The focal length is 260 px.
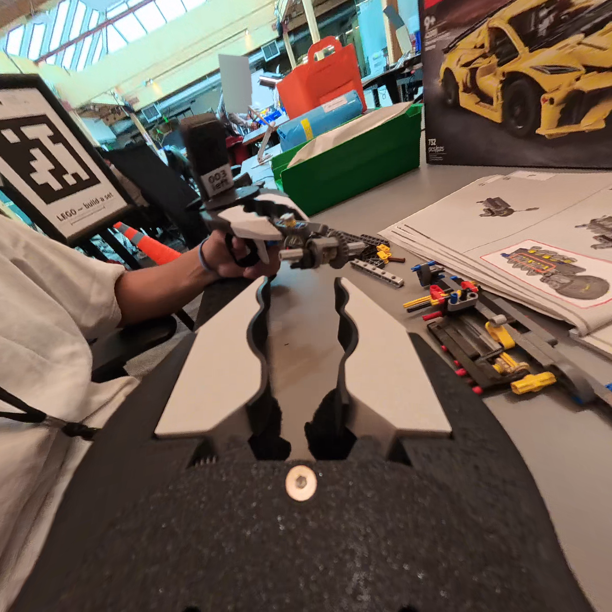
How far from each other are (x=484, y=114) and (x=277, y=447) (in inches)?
20.49

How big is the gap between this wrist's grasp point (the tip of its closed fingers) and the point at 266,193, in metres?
0.196

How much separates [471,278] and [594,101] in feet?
0.822

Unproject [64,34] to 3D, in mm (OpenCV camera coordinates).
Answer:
(-3925, -4401, 4168)

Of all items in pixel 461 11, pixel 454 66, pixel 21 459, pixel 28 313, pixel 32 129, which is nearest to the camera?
pixel 21 459

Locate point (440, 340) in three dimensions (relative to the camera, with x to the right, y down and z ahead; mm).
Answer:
(111, 29, 213)

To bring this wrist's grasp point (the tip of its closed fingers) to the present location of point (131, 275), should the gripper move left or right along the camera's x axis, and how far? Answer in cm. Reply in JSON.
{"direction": "left", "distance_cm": 30.1}

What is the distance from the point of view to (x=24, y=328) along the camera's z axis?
0.267 metres

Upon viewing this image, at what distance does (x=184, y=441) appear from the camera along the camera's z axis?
61mm

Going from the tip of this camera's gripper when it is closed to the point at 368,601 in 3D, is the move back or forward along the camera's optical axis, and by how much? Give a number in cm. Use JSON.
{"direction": "back", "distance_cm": 11.5}

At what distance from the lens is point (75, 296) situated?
0.367 metres

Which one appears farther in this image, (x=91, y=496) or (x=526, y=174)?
(x=526, y=174)

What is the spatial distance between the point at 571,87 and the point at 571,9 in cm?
7.0

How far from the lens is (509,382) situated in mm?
174

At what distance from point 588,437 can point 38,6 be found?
20.196ft

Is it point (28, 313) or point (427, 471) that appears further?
point (28, 313)

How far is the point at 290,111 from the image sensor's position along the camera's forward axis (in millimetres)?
1419

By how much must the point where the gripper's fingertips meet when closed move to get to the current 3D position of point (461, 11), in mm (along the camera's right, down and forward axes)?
(208, -377, 190)

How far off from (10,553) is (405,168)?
0.705 m

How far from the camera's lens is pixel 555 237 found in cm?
24.5

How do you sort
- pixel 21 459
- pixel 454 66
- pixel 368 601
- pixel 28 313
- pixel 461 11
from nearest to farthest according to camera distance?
pixel 368 601 < pixel 21 459 < pixel 28 313 < pixel 461 11 < pixel 454 66

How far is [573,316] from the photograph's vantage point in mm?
179

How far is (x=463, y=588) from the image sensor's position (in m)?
0.038

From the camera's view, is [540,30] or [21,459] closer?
[21,459]

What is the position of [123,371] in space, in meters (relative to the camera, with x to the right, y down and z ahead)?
(-0.351, 0.125, 0.494)

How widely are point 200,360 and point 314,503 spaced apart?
2.08 inches

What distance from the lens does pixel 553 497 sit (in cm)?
13.1
